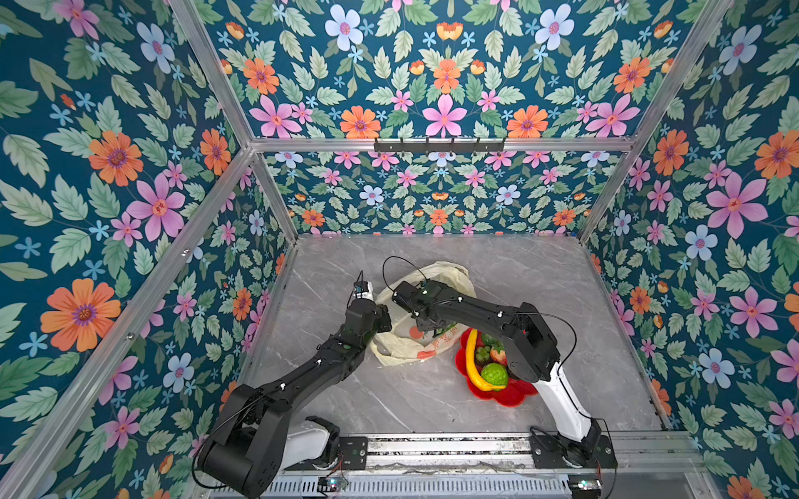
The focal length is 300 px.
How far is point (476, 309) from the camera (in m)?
0.620
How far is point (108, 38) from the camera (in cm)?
55.1
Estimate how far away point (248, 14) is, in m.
0.711
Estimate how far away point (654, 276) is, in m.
0.908
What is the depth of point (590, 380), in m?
0.872
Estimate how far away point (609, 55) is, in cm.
77.3
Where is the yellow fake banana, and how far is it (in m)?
(477, 378), 0.818 m
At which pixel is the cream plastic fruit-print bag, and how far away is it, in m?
(406, 343), 0.877 m
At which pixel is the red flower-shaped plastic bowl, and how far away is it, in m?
(516, 391), 0.827 m
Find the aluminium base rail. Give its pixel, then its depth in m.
(472, 450), 0.768 m
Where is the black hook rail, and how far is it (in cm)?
(380, 148), 94.4 cm
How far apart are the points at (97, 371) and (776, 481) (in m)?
1.249
